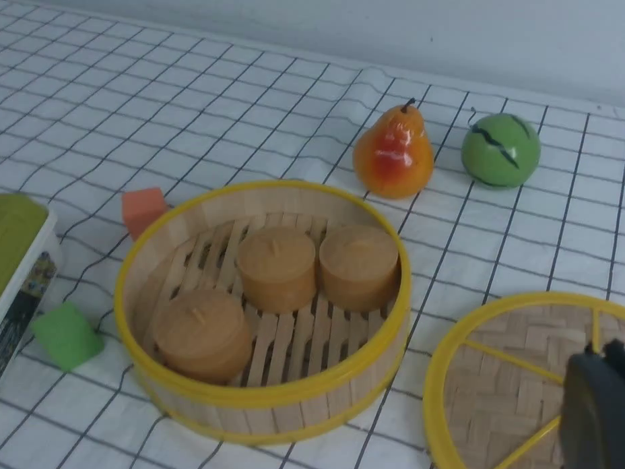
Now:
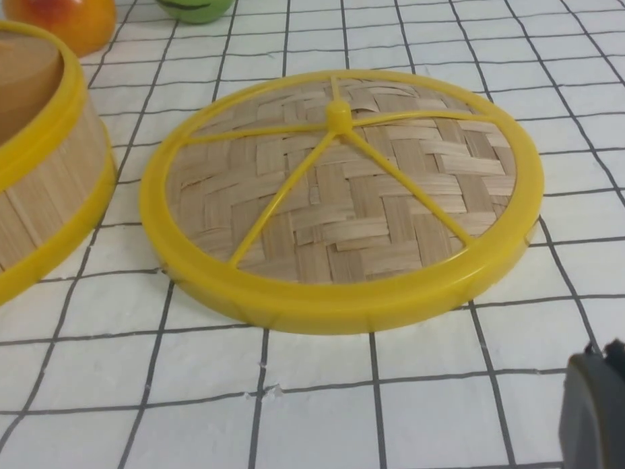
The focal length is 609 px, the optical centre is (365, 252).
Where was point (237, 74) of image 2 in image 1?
[513, 260]
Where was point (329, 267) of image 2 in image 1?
out of view
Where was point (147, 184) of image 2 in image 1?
[431, 376]
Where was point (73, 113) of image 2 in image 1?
[401, 319]
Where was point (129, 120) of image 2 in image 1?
[423, 285]
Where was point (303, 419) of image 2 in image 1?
out of view
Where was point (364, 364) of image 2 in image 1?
out of view
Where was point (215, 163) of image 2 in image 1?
[485, 379]
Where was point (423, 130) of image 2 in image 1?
out of view
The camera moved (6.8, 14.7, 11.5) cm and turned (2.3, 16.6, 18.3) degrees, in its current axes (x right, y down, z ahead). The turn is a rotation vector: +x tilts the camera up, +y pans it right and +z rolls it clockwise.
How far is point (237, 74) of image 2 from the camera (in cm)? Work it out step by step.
Same point in image 1: (513, 260)
Lens distortion: small
With the camera's turn undone = (513, 260) rotated by (-2.3, -16.6, -18.3) degrees = (336, 266)
Disparity in y = 266 - 74 = 192 px
Pixels from centre = 266 - 252 = 14 px
Depth = (focal length * move down - pixels from centre * move ahead) / disparity = (609 * 14.7 - 14 * 11.5) / 192 = (8952.3 - 161) / 192 = 8791.3 / 192 = 45.8 cm
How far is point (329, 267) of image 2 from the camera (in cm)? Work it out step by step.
Same point in image 1: out of view, so can't triangulate
Estimated depth ~ 28.0 cm
